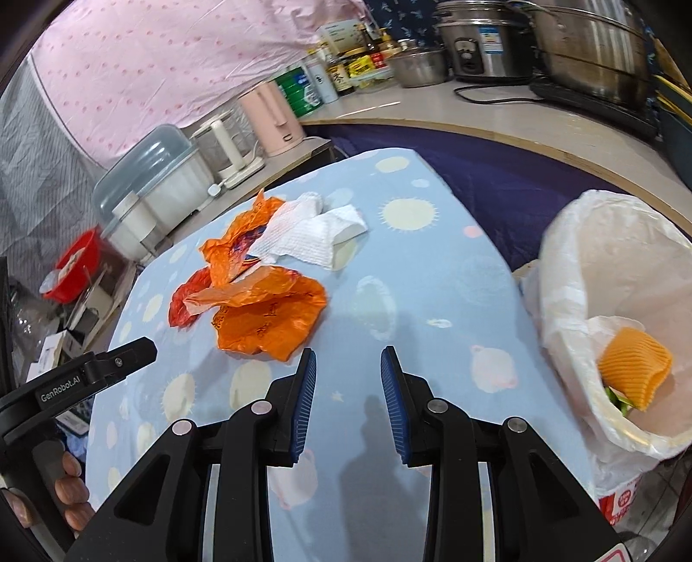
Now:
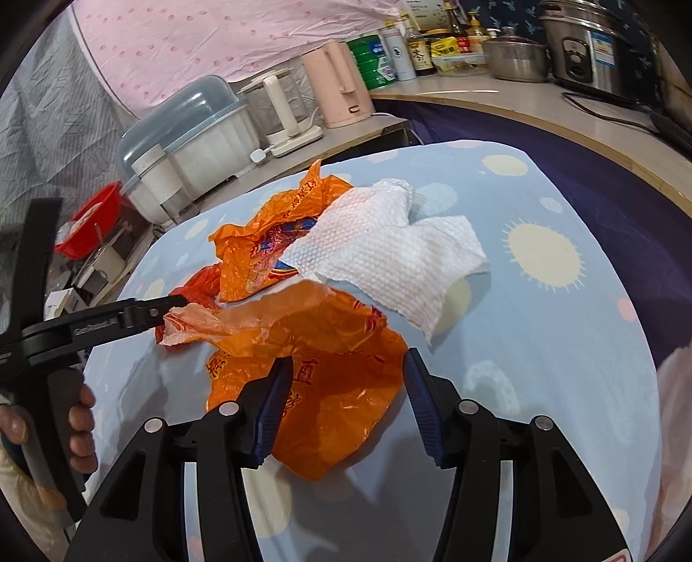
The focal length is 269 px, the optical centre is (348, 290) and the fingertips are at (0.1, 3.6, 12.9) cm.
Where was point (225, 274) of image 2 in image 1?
[213, 270]
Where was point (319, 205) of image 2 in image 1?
[266, 217]
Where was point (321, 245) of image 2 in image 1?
[270, 240]
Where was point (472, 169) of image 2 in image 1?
[366, 173]
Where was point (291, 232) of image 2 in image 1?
[252, 236]
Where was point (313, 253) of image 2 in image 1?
[267, 245]
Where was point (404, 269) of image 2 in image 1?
[315, 239]
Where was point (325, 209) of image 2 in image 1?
[270, 218]
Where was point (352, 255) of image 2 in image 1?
[288, 239]
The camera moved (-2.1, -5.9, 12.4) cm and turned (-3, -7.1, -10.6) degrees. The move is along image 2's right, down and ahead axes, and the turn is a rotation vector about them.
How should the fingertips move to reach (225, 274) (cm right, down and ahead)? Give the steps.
In image 1: (213, 270)
Lens distortion: too large to triangulate
Depth by eye ≈ 21.8 cm
Right of the camera ≈ -10.8 cm
Down from the camera ≈ -1.4 cm
Offset = (right, down, depth) − fingertips = (-10.8, -1.4, 21.8) − (0.1, 3.6, 12.9) = (-10.9, -5.0, 8.9) cm
Between the fingers? no
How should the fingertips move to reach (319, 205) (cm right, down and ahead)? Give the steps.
In image 1: (266, 217)
Lens distortion: too large to triangulate
Depth by eye ≈ 20.9 cm
Right of the camera ≈ -2.3 cm
Down from the camera ≈ -6.9 cm
Offset = (right, down, depth) − fingertips = (-2.3, -6.9, 20.9) − (0.1, 3.6, 12.9) = (-2.4, -10.5, 8.0) cm
Between the fingers? no
